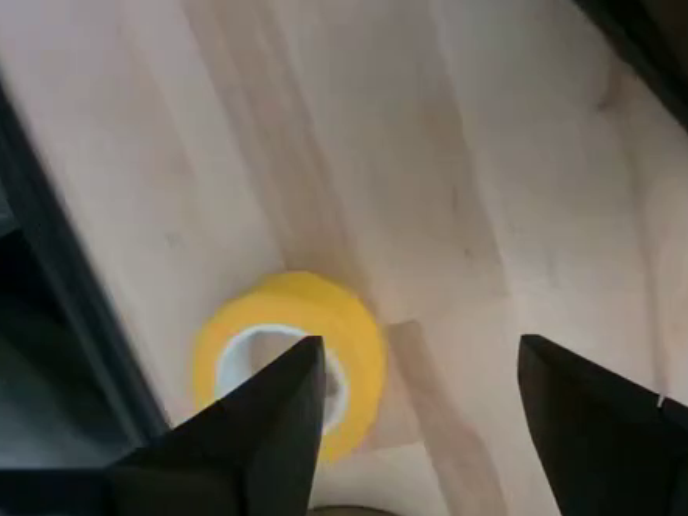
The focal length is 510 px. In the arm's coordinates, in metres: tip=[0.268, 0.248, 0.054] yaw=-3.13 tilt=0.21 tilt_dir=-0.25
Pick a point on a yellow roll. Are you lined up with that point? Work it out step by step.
Yellow roll: pixel (300, 305)
Where the gripper would land: (453, 284)
Gap right in the image ≈ -0.045 m
Gap up in the image ≈ -0.003 m
Image right, in the arm's axes = (cos(yaw), sin(yaw)) = (cos(-3.13), sin(-3.13)) = (-1.000, -0.012)
Image up, in the arm's axes = (-sin(yaw), cos(yaw)) = (0.012, -1.000)
Move = gap right × image right + gap up × image up = -0.045 × (-1.000, -0.012) + (-0.003) × (0.012, -1.000) = (0.045, 0.004) m
Target = tip + move = (0.268, 0.248) + (0.045, 0.004) = (0.313, 0.252) m
Distance to move = √(0.045² + 0.004²) = 0.045 m
Lined up (within 0.02 m)? 0.045 ≥ 0.02, so no
